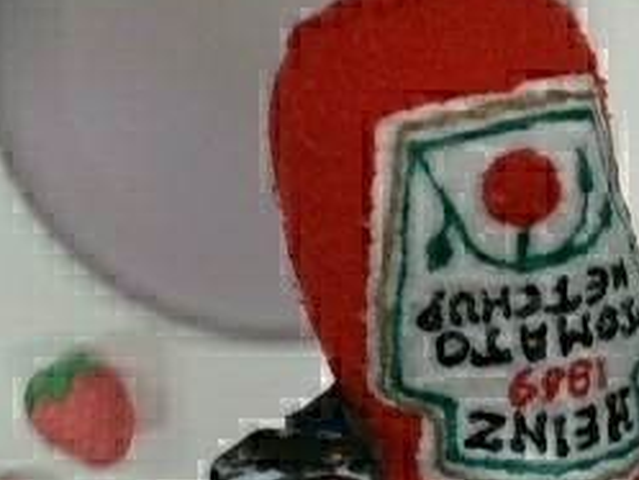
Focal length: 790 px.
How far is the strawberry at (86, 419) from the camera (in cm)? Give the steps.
Physical span ≈ 5.2 cm
Edges: (56, 365), (110, 461)
Apparent span = √((110 - 56)² + (461 - 365)²) = 110 px
Distance from the camera = focal length × physical span / apparent span = 790 × 5.2 / 110 = 37.3 cm
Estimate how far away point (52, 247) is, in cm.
37.7
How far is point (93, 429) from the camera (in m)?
0.364
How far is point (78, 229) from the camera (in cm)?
37.4
